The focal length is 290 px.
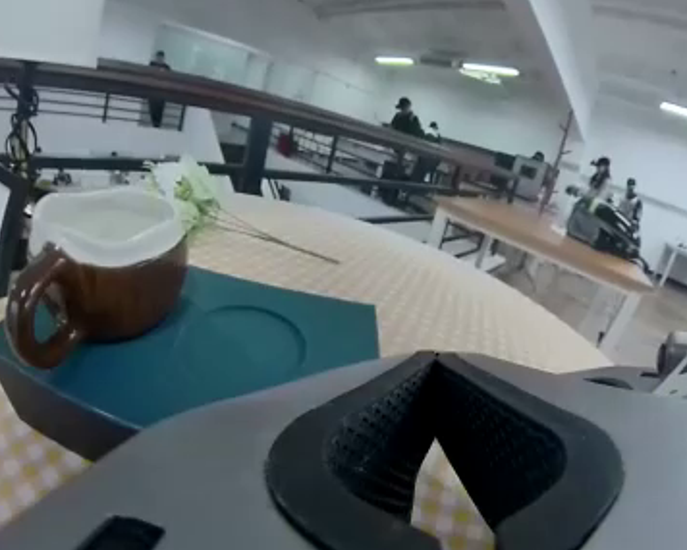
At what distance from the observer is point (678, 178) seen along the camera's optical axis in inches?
103.93

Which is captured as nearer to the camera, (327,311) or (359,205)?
(327,311)

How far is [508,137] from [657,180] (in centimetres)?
285.8

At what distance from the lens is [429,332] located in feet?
1.139

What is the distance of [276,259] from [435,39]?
5.543 metres

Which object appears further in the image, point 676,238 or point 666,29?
point 676,238

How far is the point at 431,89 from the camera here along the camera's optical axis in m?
4.707

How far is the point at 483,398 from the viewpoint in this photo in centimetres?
7.6

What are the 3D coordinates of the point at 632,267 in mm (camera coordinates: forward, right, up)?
(878, 1212, -34)

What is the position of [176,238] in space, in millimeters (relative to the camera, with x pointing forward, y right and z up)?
(168, -97, 18)

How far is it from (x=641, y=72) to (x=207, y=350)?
218.42 inches

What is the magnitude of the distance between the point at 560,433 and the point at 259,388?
14.6cm

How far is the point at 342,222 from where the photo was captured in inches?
25.12

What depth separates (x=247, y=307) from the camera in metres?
0.220

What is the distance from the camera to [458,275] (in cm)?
51.5

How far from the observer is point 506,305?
1.440 feet

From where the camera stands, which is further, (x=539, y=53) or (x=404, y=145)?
(x=539, y=53)

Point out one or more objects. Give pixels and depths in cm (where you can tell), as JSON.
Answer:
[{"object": "tray", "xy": [219, 344], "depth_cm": 18.4}, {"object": "cup", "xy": [103, 269]}]
